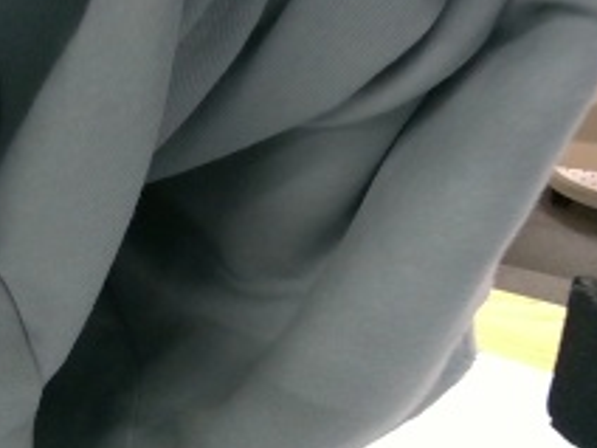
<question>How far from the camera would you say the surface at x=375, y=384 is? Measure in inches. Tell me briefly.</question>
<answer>Its depth is about 4.6 inches.</answer>
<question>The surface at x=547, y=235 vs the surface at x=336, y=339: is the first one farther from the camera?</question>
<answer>yes</answer>
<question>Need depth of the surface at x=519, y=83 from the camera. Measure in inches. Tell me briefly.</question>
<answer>Close to 4.1 inches.</answer>
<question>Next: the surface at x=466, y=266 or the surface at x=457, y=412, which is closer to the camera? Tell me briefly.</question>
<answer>The surface at x=466, y=266 sits closer.</answer>
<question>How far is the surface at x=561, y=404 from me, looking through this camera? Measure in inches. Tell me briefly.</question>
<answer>3.9 inches.</answer>
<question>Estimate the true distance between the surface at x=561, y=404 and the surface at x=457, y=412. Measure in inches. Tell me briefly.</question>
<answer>roughly 8.1 inches</answer>
